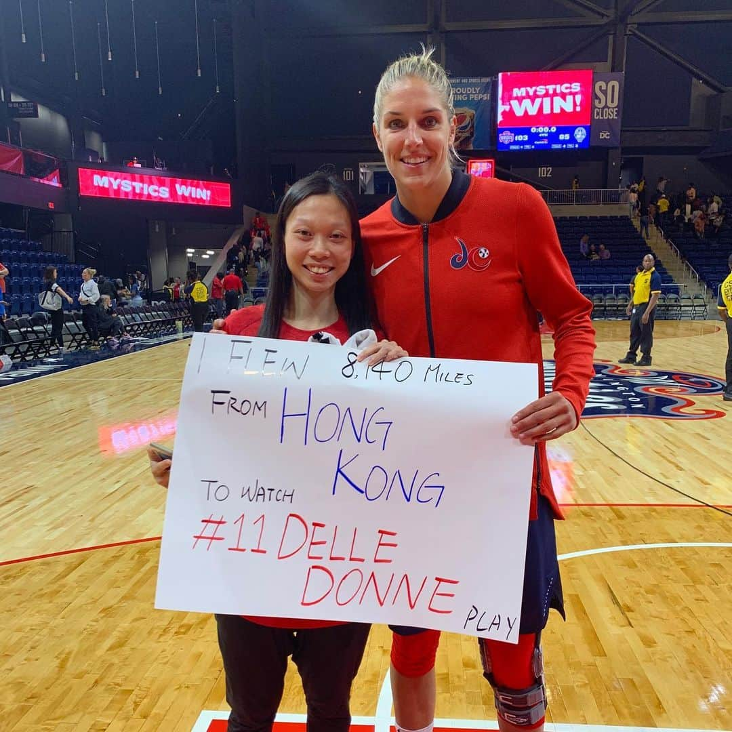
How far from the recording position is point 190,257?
1967cm

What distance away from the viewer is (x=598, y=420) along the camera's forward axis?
16.8 feet

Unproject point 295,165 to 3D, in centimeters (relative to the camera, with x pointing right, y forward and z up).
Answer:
(-235, 2067, 670)

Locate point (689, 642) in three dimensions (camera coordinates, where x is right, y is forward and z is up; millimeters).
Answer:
(1070, 2043, -915)

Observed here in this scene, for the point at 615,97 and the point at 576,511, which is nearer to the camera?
the point at 576,511

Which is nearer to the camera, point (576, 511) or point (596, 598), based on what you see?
point (596, 598)

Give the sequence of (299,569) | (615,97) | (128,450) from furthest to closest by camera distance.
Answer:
(615,97) > (128,450) > (299,569)

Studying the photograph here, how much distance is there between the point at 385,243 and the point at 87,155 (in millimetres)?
17603

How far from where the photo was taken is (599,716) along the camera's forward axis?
1706 mm

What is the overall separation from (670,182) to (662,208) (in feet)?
6.13

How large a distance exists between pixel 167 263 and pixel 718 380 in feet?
53.5

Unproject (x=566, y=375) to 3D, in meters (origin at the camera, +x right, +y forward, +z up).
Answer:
(0.38, 1.18, -0.02)

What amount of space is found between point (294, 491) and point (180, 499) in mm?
214

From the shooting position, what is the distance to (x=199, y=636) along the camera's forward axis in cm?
213

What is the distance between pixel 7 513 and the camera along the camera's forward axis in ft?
10.8

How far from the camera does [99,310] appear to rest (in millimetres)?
10367

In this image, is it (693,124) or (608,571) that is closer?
(608,571)

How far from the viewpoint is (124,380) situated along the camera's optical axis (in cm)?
732

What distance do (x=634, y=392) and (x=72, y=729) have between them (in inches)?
228

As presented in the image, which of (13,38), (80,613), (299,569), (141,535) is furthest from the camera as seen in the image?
(13,38)

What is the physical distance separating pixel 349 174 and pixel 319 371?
2047 cm

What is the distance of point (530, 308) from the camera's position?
1.30m

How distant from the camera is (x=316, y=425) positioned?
3.84 ft
